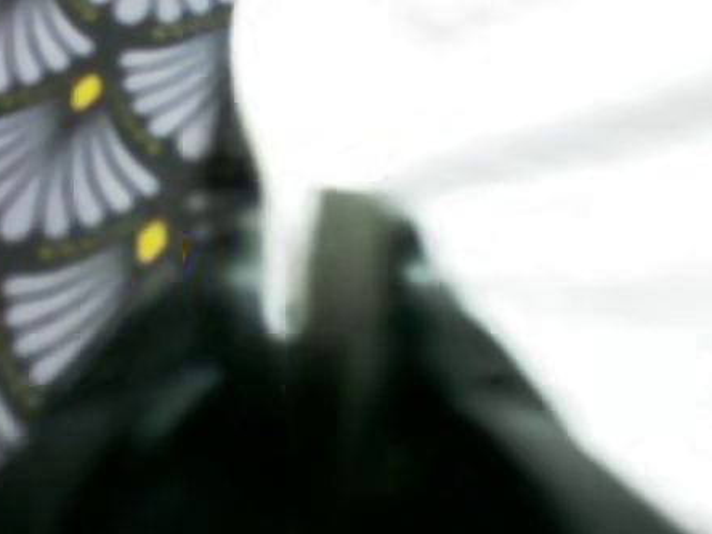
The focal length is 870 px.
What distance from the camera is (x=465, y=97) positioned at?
12.6 centimetres

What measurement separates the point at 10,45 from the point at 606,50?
0.090 meters

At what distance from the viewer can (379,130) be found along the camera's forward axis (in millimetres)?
122

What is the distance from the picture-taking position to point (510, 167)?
0.123m

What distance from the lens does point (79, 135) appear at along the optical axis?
128 millimetres

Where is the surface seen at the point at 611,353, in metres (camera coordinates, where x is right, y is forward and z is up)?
(0.032, 0.113, -0.011)

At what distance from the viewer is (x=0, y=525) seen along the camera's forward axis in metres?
0.062

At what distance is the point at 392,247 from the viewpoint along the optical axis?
0.344ft

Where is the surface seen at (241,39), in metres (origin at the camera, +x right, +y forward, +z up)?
(-0.017, 0.130, 0.034)

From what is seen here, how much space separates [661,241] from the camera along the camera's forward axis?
0.119 meters

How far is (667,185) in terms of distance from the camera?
12.3 cm

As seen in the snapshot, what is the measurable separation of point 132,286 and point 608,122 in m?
0.070

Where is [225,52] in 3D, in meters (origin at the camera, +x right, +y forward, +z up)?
(-0.020, 0.132, 0.032)

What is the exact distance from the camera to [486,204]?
0.121m

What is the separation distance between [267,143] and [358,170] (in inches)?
0.53
